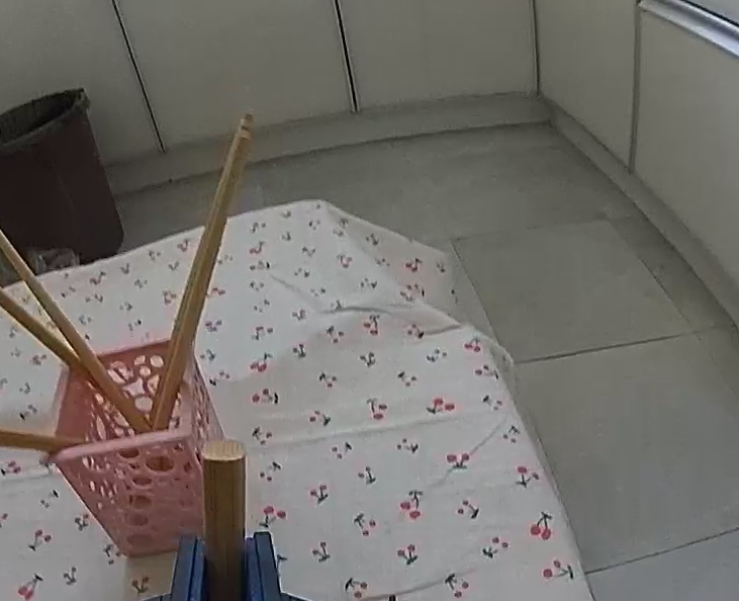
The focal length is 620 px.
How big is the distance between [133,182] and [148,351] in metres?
1.061

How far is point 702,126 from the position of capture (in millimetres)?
757

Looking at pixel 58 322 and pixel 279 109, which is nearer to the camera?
pixel 58 322

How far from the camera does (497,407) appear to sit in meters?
0.399

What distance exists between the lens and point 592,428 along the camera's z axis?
0.704 metres

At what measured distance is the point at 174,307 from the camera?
19.75 inches

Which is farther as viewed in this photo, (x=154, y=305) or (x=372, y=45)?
(x=372, y=45)

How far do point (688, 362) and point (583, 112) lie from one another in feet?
1.819

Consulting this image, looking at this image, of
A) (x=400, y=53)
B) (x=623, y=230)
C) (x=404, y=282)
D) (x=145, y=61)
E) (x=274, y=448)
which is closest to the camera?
(x=274, y=448)

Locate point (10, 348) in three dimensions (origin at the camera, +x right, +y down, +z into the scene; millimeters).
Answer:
(-314, 35, 483)

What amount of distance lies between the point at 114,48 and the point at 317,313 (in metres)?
0.904

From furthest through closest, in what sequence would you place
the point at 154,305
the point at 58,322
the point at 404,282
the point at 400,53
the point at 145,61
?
the point at 400,53 > the point at 145,61 > the point at 404,282 > the point at 154,305 > the point at 58,322

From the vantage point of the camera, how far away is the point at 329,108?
1.258m

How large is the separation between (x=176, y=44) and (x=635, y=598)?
3.791 ft

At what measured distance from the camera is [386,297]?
47.8 centimetres

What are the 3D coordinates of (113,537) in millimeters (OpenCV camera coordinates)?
(-141, 132, 309)

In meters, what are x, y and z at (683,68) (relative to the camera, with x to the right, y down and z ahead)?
(0.454, -0.334, 0.755)

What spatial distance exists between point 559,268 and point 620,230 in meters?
0.175

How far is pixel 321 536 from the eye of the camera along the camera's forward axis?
13.01 inches

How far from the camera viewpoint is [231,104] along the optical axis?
47.67 inches

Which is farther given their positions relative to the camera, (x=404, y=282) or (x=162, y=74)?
(x=162, y=74)

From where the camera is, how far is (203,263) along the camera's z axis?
0.289 meters

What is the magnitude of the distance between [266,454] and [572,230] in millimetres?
801
